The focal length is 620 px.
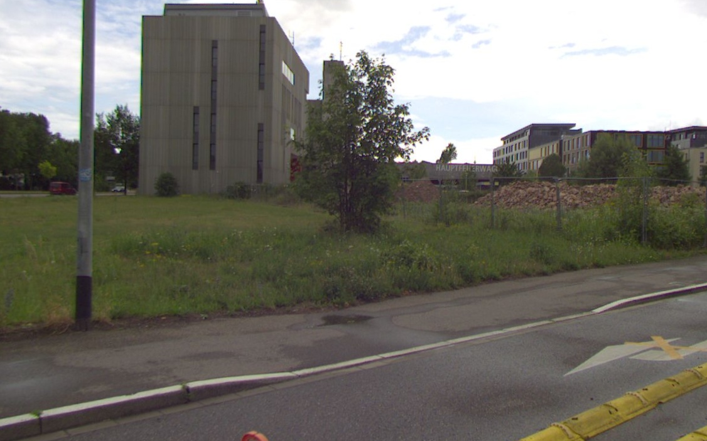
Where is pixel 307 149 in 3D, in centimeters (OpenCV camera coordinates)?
(-131, -199, 1809)

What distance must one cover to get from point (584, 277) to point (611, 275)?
742mm

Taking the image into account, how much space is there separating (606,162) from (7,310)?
72122mm

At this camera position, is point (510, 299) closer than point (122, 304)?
No

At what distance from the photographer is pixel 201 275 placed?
9.94 m

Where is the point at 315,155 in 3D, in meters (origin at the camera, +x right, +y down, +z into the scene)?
(-1.09, -1.83, 18.08)

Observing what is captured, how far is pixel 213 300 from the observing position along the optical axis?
787 cm

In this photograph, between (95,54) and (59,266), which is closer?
(95,54)

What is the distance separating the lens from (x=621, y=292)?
964 centimetres

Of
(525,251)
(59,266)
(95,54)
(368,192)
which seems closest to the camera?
(95,54)

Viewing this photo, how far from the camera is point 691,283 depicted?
35.2 feet

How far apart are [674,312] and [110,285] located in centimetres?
746

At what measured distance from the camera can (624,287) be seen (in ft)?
33.1

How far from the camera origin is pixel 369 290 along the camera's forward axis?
888cm

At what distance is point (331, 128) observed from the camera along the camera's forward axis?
17.5 m

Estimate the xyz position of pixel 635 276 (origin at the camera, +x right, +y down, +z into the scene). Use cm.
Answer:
(525, 100, 1156)

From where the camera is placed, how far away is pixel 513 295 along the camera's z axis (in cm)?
942

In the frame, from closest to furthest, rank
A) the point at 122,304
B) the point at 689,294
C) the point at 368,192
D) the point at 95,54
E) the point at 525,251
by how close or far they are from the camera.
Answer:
the point at 95,54, the point at 122,304, the point at 689,294, the point at 525,251, the point at 368,192

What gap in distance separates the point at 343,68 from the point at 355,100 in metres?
1.02

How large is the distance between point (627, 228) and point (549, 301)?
837 centimetres

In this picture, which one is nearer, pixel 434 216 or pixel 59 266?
pixel 59 266

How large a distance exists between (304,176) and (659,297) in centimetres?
1055

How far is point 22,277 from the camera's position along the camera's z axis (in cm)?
863
